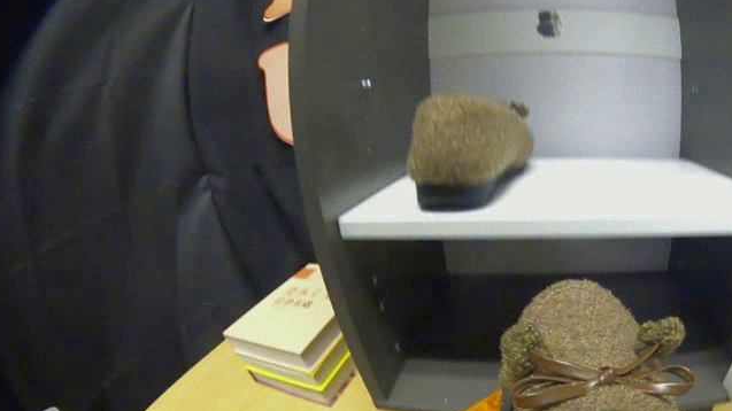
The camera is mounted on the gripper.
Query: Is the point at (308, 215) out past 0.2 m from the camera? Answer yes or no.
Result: yes
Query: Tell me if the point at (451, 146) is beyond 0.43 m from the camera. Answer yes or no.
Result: no
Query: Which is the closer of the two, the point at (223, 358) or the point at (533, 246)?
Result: the point at (533, 246)
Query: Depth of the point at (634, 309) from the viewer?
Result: 0.321 m
